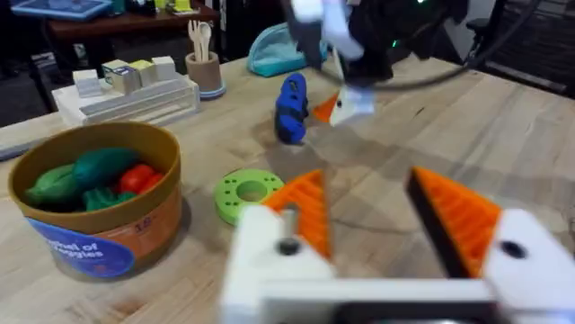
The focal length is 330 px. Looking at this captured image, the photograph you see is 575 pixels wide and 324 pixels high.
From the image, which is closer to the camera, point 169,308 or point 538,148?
point 169,308

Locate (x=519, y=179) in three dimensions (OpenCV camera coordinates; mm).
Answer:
(347, 21, 483)

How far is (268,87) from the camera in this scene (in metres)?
0.670

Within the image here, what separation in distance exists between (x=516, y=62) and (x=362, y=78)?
1588mm

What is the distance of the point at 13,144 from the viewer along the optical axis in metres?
0.463

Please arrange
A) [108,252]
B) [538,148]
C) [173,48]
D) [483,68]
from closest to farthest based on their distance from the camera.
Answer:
[108,252]
[538,148]
[483,68]
[173,48]

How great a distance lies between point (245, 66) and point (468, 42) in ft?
6.780

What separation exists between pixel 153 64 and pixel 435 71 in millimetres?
659

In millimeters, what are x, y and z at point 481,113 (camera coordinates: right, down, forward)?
(387, -101, 646)

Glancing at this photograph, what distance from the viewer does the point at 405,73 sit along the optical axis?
2.591 feet

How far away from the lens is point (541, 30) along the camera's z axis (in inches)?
56.63

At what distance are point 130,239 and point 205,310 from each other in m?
0.090

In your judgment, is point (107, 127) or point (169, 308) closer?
point (169, 308)

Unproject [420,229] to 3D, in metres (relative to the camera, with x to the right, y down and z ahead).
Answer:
(0.160, 0.077, 0.389)

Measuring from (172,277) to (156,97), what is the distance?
1.010 feet

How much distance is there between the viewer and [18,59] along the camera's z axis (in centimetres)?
258.8

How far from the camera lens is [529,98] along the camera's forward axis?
72.4 centimetres

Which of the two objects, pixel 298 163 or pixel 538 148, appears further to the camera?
pixel 538 148

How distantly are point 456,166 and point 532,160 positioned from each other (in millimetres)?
140

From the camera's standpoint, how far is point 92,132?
341 mm

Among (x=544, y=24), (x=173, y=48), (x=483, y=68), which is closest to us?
(x=544, y=24)

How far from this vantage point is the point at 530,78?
4.994 ft

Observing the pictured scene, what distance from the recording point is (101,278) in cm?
31.0
